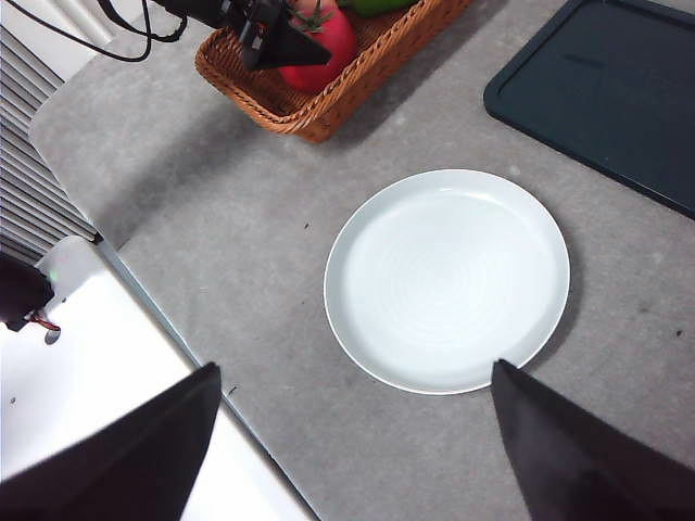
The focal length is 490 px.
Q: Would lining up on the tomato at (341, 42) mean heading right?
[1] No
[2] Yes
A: 1
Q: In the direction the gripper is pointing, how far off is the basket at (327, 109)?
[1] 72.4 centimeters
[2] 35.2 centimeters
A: 2
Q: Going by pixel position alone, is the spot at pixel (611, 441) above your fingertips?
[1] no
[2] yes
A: 1
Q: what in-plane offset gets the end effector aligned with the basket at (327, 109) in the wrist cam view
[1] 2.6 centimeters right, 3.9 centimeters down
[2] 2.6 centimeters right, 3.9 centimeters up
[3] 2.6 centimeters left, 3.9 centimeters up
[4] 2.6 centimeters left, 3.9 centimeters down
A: 3
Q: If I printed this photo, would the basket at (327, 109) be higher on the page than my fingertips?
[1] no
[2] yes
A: 2
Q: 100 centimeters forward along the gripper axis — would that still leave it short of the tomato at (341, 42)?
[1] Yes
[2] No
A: 2
